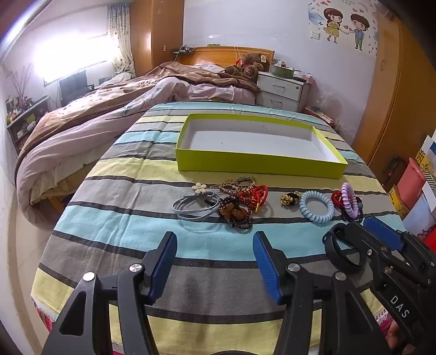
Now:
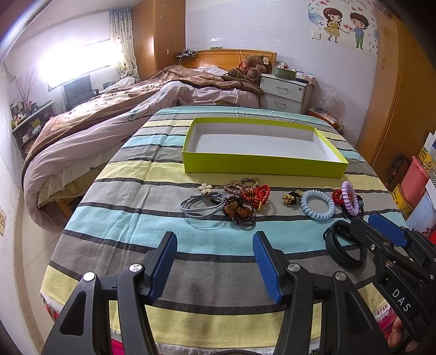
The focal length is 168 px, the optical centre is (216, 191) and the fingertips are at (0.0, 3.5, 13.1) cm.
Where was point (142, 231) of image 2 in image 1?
[132, 233]
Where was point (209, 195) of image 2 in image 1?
[203, 195]
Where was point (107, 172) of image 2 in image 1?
[98, 170]
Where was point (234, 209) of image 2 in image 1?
[230, 211]
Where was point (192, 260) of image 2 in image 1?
[184, 265]
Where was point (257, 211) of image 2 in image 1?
[254, 213]
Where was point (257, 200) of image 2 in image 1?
[255, 201]
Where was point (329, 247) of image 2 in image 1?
[329, 251]
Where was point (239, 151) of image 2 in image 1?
[235, 149]
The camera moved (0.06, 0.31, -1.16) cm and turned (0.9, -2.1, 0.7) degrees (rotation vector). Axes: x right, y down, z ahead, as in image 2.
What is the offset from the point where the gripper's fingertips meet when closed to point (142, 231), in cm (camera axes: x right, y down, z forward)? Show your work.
Same point in image 1: (132, 233)
Lens distortion: too large to triangulate
Depth ≈ 17.0 cm
Right of the camera ≈ -8.2 cm
Down from the camera ≈ 4.5 cm
Offset = (right, down, depth) - fingertips = (-8.2, 4.5, 17.0) - (0.0, 3.5, 13.1) = (-8.2, 1.0, 3.9) cm
Between the fingers? no
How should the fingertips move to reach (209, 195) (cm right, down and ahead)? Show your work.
Same point in image 1: (203, 195)
Lens distortion: small
With the camera's turn undone = (203, 195) rotated by (-0.9, 2.1, -0.7) degrees = (209, 198)
Shift in y = 198 - 195 = 3 px, too small to triangulate
Depth ≈ 21.2 cm
Right of the camera = (x - centre x) * depth / focal length = (209 - 216) * 21.2 / 168 = -0.9 cm
Down from the camera = (y - centre y) * depth / focal length = (195 - 191) * 21.2 / 168 = 0.5 cm
Offset = (right, down, depth) - fingertips = (-0.9, 0.5, 21.2) - (0.0, 3.5, 13.1) = (-0.9, -3.0, 8.1) cm
Between the fingers? no
